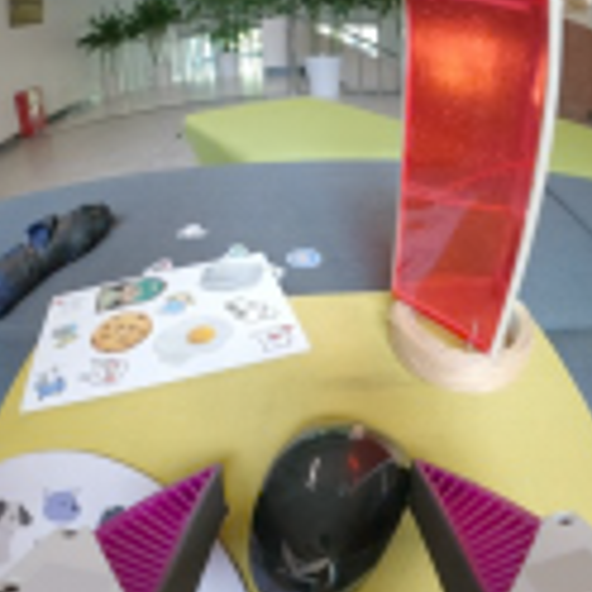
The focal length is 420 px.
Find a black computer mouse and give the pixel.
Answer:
[327, 513]

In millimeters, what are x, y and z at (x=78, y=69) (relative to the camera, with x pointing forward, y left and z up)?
(4933, 3258, 3411)

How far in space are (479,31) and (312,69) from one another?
12.049ft

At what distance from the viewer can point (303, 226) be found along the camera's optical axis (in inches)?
20.88

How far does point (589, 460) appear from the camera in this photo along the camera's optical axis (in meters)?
0.190

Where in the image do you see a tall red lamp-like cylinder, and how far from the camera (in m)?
(475, 155), 0.186 m

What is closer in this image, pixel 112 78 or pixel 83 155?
pixel 83 155

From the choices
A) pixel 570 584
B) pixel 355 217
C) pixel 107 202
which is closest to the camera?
pixel 570 584

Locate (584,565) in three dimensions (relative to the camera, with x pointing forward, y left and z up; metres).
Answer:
(0.063, -0.068, -0.063)

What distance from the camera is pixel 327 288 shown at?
41.3 cm

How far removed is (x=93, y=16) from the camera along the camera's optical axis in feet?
15.850

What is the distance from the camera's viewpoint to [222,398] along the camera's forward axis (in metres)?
0.252

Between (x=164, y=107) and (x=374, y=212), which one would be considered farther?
(x=164, y=107)

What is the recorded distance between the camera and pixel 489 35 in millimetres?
144

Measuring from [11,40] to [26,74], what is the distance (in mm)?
565

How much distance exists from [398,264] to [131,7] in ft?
25.130

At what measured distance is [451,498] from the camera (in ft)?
0.385

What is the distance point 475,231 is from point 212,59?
244.36 inches

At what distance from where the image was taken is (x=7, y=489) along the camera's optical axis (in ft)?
0.602
